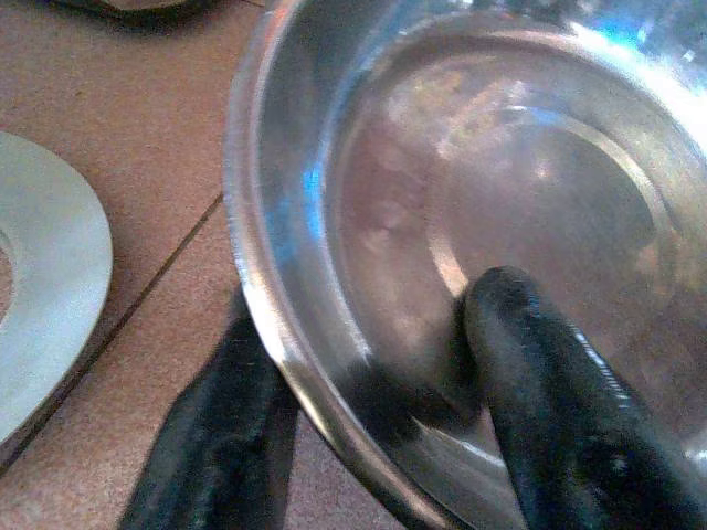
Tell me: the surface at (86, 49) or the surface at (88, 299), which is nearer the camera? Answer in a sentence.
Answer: In the depth comparison of the surface at (86, 49) and the surface at (88, 299), the closer one is the surface at (88, 299).
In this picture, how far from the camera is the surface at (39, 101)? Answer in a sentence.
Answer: The surface at (39, 101) has a depth from the camera of 14 centimetres.
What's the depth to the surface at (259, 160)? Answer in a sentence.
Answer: The photo places the surface at (259, 160) at a depth of 7 centimetres.
